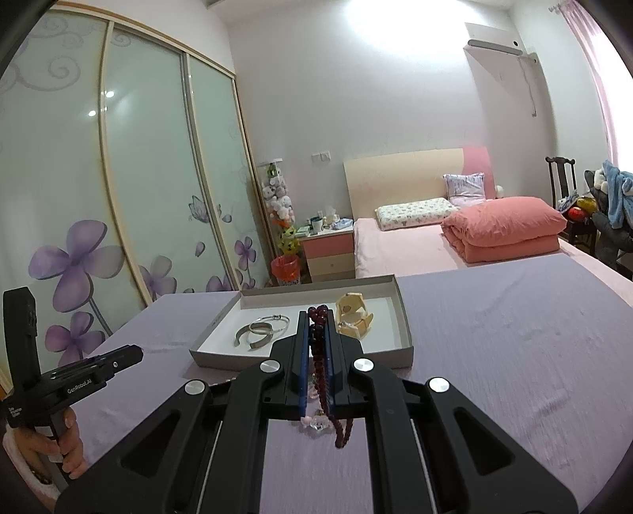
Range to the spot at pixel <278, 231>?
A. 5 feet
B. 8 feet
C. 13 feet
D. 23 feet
B
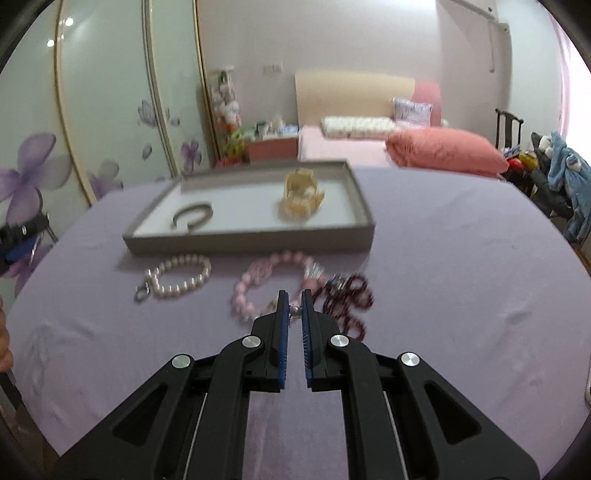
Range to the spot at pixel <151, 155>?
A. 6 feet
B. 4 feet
B
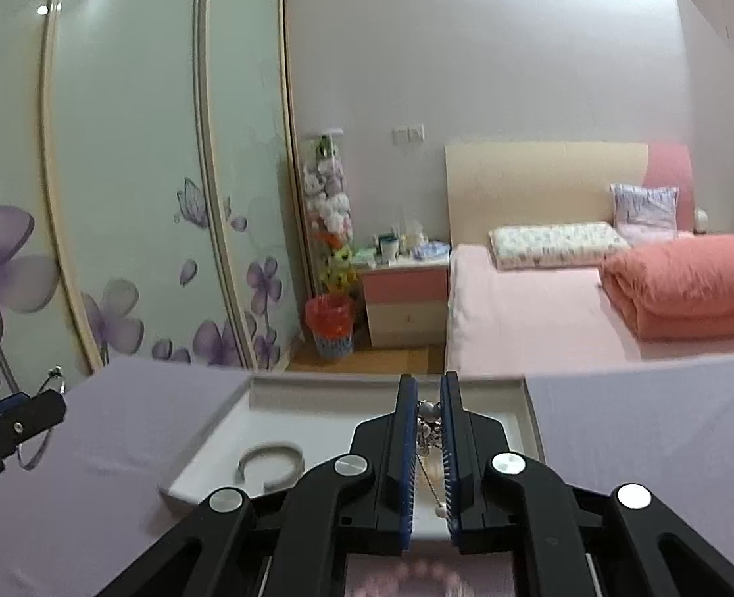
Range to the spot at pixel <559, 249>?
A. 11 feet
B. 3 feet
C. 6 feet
C
